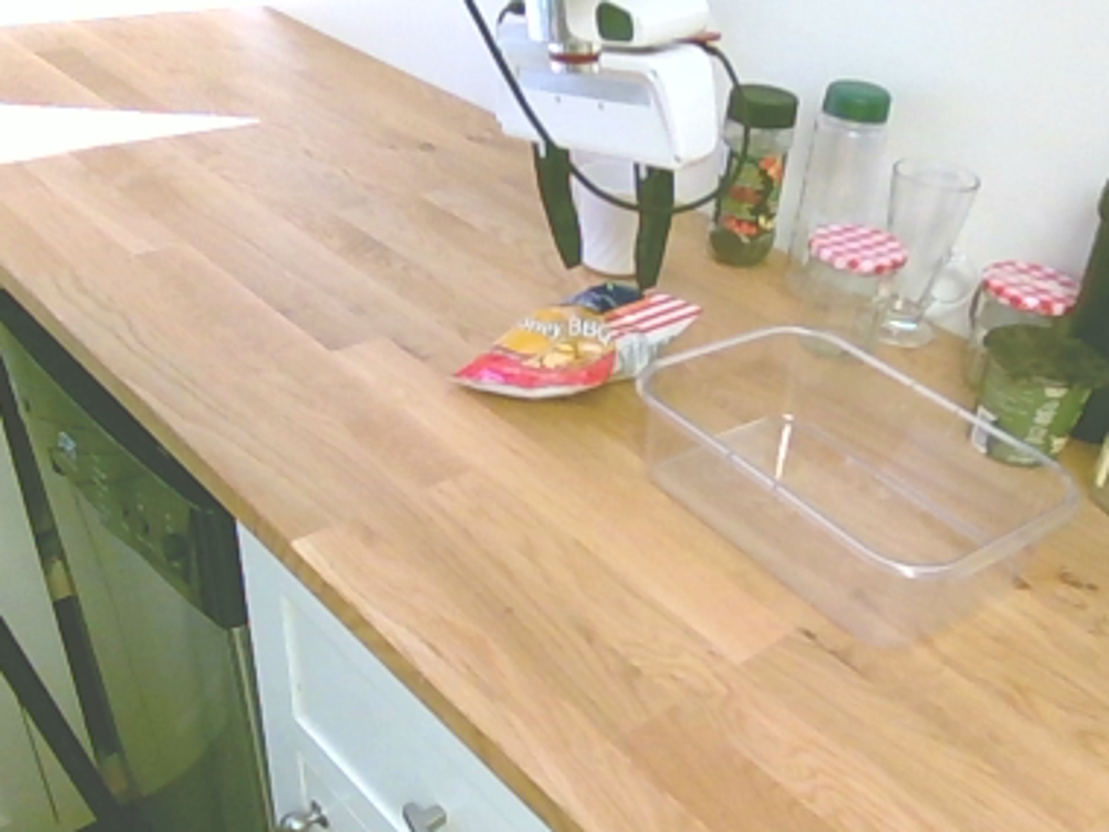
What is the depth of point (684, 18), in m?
0.729
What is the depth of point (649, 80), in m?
0.745
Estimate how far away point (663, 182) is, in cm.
80.5
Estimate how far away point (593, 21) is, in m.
0.737
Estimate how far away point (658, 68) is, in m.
0.728
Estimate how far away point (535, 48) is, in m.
0.812
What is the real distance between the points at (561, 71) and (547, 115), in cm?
3.6
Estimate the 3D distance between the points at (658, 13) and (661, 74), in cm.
3.6
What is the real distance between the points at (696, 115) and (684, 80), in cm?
2.4
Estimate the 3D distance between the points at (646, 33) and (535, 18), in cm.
9.4
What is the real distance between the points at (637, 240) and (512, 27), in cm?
18.7
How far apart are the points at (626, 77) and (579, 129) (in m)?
0.063
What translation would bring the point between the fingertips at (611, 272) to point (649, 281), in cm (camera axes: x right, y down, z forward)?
2.9, 1.5, -3.5
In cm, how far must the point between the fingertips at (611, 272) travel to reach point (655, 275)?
4.8
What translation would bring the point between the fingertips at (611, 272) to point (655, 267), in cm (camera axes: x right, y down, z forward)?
3.3, 0.5, -3.9
